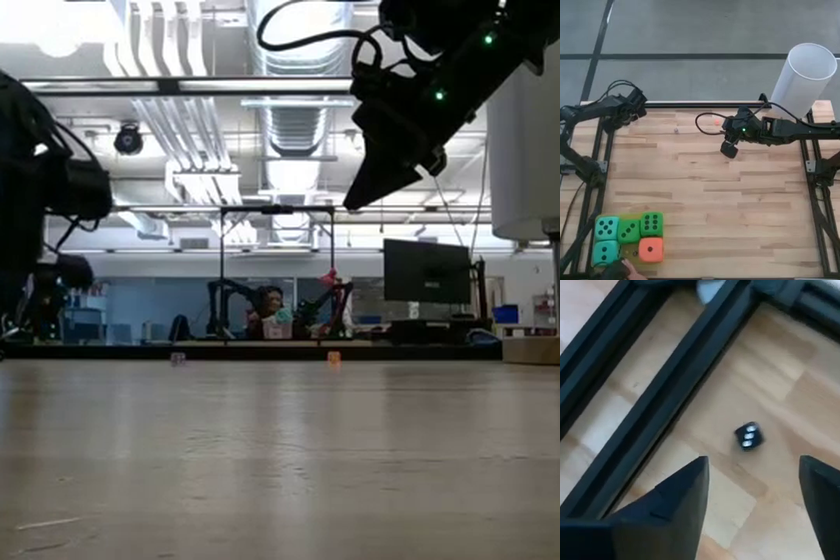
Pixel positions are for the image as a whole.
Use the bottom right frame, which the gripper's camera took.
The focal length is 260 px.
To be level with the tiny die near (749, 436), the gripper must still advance 1.3in.
